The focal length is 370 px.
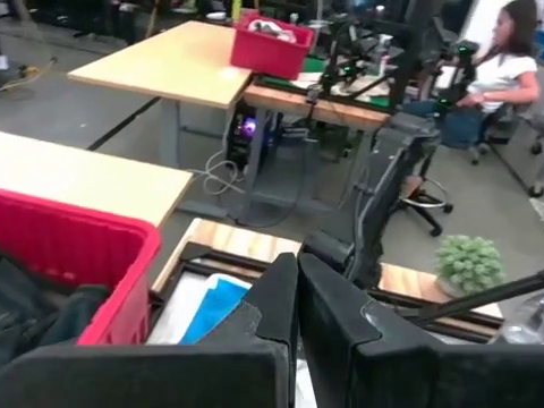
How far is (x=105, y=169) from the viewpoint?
1.077m

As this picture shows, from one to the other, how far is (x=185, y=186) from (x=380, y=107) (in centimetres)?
139.1

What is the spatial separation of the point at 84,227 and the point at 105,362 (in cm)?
59.2

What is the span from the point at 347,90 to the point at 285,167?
3.047ft

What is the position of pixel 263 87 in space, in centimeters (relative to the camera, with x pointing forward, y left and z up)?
(213.8, 5.1, 67.5)

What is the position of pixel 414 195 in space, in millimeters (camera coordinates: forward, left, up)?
(2640, -1011, 60)

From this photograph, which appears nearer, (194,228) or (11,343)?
(11,343)

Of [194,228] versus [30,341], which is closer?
[30,341]

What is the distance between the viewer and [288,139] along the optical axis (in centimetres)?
321.3

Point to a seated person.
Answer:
(495, 57)

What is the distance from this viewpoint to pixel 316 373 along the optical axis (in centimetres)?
8.4

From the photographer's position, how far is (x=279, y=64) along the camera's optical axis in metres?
2.105

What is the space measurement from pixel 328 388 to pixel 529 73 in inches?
103.63

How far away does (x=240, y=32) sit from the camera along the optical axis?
2044 mm

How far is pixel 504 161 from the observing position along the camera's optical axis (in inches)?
133.68

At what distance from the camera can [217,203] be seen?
8.257 ft

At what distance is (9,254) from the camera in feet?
1.933

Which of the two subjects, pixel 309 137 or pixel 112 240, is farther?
pixel 309 137
